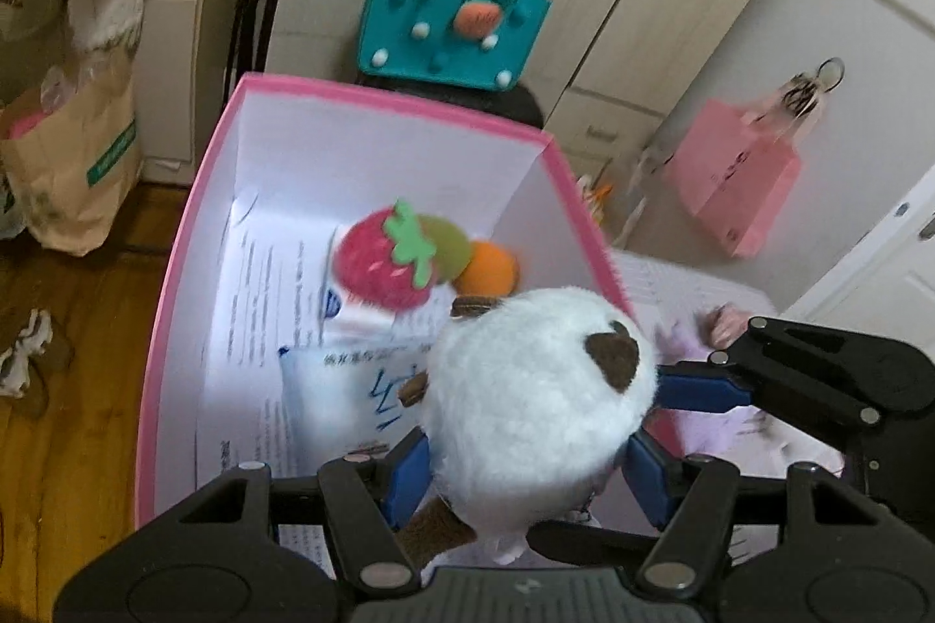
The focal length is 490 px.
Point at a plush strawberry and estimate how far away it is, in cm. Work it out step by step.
Pixel: (383, 259)
Edge pixels: (347, 289), (428, 240)
Size in the image = √((428 − 347)² + (289 − 240)²) = 95 px
Physical size ≈ 5.3 cm
Distance = focal length × physical size ÷ size in the image = 490 × 5.3 ÷ 95 = 27.3 cm
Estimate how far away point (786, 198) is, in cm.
90.1
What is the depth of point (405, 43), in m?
0.677
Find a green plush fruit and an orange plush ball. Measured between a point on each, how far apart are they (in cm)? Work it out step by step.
Green plush fruit: at (452, 256), depth ≈ 30.3 cm
Orange plush ball: at (492, 274), depth ≈ 32.0 cm
Offset in the image plane ≈ 2.6 cm
Depth offset = 32.0 − 30.3 = 1.7 cm
Total distance = √(offset in the image plane² + depth offset²) = √(2.6² + 1.7²) = 3.1 cm
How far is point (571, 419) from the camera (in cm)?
12.4
